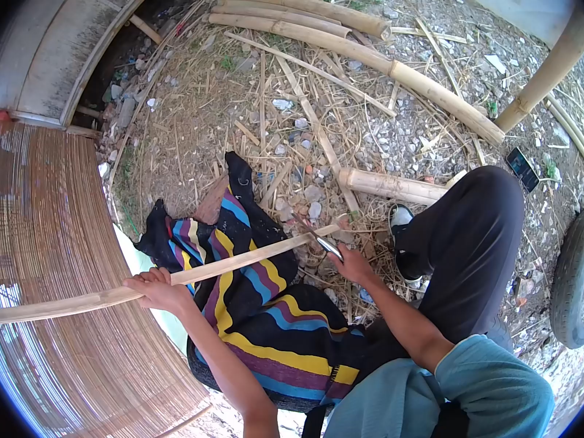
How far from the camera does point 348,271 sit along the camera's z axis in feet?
1.747

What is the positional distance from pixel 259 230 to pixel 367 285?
434 mm

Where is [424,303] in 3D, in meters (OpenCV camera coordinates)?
(0.270, 0.177, 0.377)

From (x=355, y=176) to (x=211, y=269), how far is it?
18.86 inches

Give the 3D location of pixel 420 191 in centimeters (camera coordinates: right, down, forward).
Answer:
(37.7, -7.8, 57.8)

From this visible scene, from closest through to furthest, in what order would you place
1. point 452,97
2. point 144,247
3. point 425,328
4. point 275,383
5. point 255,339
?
1. point 425,328
2. point 275,383
3. point 255,339
4. point 452,97
5. point 144,247

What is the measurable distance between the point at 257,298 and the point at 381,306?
0.971 ft

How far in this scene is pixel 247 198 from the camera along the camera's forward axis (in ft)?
2.583

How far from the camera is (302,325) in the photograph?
51.1 centimetres

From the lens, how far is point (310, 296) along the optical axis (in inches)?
26.47

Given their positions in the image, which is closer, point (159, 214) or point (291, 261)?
point (291, 261)

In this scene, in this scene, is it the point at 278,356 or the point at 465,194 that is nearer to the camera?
the point at 465,194

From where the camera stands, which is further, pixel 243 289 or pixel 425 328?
pixel 243 289

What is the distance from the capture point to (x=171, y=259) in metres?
0.970

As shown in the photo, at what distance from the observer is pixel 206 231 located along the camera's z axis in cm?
88.6

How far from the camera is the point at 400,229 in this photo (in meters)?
0.608

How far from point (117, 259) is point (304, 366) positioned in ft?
4.228

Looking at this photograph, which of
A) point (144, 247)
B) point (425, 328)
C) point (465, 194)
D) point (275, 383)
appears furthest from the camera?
point (144, 247)

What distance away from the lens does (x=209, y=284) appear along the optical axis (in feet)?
1.930

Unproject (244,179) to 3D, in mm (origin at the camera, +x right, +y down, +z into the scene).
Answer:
(-172, -143, 790)

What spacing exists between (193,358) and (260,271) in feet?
1.114

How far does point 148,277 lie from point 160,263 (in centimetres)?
77.0

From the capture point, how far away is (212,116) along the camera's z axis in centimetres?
90.7
